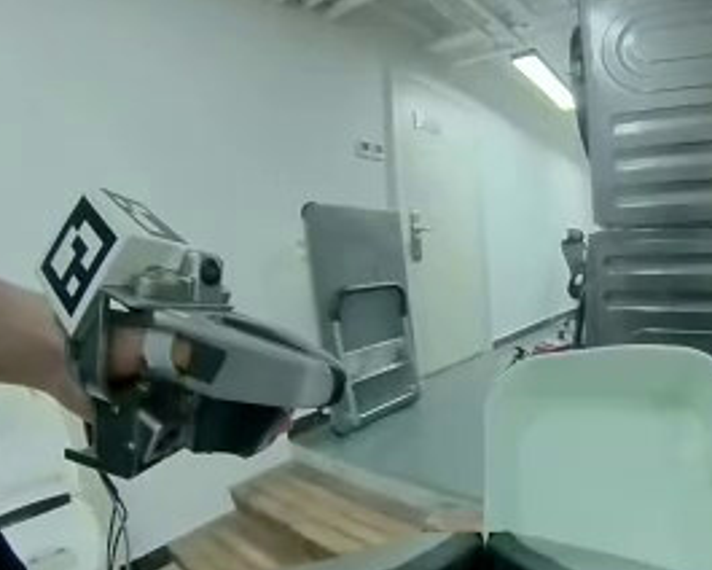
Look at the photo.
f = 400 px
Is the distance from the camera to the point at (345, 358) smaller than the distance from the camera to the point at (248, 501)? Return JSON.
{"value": false}
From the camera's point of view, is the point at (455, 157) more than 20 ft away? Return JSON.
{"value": false}
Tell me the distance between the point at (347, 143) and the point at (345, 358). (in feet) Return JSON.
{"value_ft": 4.0}
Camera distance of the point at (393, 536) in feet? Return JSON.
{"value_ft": 4.0}
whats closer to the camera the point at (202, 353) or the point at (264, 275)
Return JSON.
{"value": "point at (202, 353)"}
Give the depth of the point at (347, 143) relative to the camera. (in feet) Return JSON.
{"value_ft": 7.7}
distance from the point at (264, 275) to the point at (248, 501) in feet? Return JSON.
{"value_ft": 3.3}
